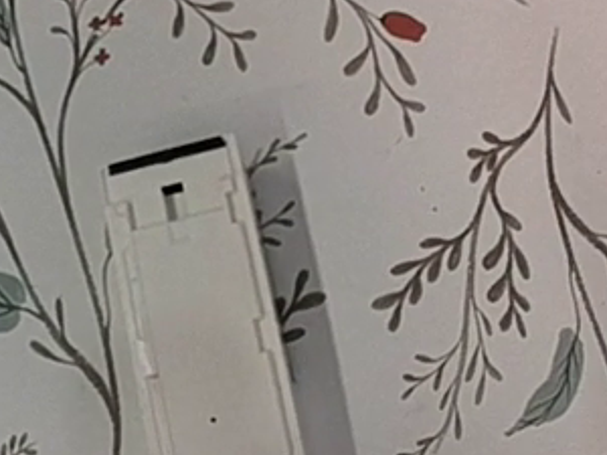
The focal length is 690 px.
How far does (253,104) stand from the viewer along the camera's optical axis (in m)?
0.162

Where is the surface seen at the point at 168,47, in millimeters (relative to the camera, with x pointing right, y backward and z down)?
(-33, -166, -45)

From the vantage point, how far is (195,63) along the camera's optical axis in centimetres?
16.5

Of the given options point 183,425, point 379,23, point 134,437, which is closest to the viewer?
point 183,425

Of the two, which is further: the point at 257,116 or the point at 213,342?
the point at 257,116

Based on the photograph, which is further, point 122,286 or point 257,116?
point 257,116

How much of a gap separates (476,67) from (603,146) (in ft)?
0.121

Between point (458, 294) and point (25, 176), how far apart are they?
0.350 ft

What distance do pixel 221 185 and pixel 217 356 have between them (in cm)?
3.3

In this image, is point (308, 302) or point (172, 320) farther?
point (308, 302)

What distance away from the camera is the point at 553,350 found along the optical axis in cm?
14.8

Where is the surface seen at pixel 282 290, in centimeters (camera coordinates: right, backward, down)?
(-0.5, -15.3, 1.4)

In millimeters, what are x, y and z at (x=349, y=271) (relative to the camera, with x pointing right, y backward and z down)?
(10, -153, 10)

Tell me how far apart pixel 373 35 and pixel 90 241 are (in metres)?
0.085

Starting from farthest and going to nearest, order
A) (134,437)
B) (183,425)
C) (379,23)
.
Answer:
1. (379,23)
2. (134,437)
3. (183,425)

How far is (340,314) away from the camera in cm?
15.1

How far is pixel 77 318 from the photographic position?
152mm

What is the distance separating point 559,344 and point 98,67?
130mm

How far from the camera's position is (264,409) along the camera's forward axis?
124 millimetres

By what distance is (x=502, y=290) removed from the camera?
15.2 centimetres

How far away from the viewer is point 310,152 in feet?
0.523

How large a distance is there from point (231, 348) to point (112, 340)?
0.038m

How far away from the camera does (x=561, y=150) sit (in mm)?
159
